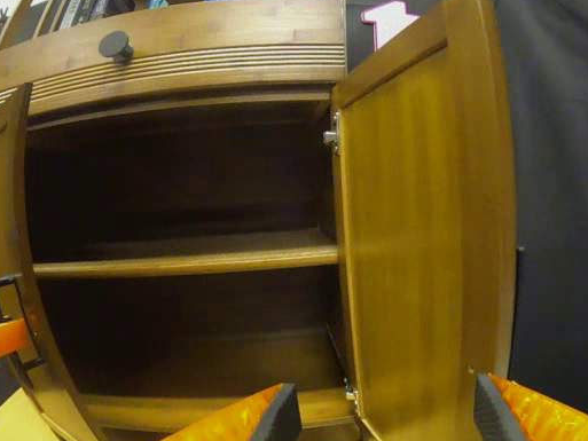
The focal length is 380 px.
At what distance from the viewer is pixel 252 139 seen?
31.11 inches

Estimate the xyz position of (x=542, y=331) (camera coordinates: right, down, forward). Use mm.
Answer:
(767, 406, 912)

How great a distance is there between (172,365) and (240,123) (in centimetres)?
58.2

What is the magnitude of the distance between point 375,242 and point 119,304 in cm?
75.4

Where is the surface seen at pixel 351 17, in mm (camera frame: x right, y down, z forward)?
(141, -719, 976)

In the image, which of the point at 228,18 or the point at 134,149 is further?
the point at 134,149

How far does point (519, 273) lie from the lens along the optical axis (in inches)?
40.27

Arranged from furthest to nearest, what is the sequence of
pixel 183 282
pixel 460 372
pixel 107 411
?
pixel 183 282, pixel 107 411, pixel 460 372

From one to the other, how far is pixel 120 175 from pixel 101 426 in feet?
1.91

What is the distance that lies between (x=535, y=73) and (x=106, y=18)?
3.955 ft

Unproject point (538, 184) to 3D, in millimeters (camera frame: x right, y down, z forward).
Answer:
(752, -134, 955)

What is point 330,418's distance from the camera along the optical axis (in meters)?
0.50

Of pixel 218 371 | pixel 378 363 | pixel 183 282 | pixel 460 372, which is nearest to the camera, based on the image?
pixel 460 372

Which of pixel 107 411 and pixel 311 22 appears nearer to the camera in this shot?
pixel 311 22

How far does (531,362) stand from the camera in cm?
93.8

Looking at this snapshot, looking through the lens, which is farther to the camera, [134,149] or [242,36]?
[134,149]

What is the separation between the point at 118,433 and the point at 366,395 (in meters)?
0.46

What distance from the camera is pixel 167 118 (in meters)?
0.51

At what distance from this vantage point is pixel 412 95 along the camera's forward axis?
247 millimetres

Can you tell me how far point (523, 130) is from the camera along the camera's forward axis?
100.3cm

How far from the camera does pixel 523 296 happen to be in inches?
39.23

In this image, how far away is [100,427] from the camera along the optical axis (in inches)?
19.36

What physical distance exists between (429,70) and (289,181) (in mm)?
592
